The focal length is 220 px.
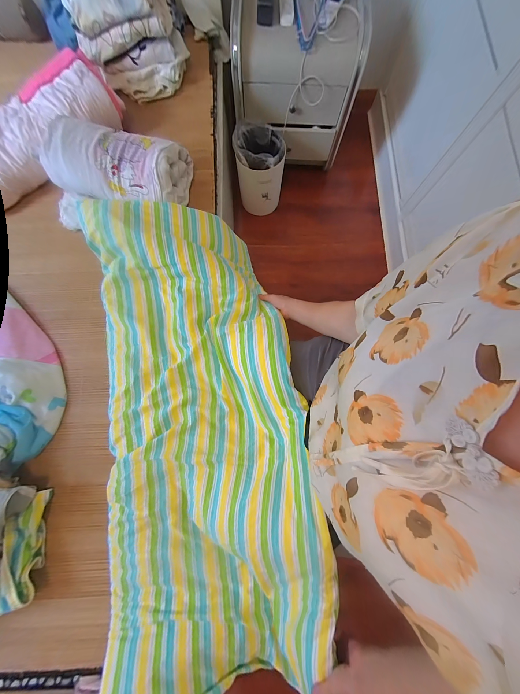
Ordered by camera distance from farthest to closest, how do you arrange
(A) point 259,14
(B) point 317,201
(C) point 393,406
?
(B) point 317,201
(A) point 259,14
(C) point 393,406

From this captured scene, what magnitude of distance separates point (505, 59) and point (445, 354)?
1.671m

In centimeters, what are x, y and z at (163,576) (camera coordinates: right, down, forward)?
(-20.3, 48.5, 46.9)

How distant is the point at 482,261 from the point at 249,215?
1.161 metres

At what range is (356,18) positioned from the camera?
0.776 meters

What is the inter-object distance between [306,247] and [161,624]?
1334 millimetres

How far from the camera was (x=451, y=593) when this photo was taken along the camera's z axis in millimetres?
154

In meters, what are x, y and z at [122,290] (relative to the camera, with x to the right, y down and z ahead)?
(-0.363, -0.148, 0.586)

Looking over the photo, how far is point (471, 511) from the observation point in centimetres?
16.6

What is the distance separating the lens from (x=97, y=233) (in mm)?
554

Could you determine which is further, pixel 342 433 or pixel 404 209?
pixel 404 209

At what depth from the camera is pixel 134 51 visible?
713 mm

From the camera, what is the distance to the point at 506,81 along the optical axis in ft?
1.920

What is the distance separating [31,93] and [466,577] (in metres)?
1.312

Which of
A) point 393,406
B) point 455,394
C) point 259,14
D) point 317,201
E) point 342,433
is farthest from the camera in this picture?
point 317,201

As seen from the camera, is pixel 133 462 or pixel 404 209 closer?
pixel 133 462

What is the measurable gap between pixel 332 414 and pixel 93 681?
0.734m

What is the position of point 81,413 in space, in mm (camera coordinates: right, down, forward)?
(-470, 176, 585)

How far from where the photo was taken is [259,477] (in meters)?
0.475

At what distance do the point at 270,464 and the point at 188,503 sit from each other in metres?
0.213

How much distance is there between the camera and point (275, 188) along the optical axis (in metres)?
1.018

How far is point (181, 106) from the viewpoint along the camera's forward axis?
2.552 feet
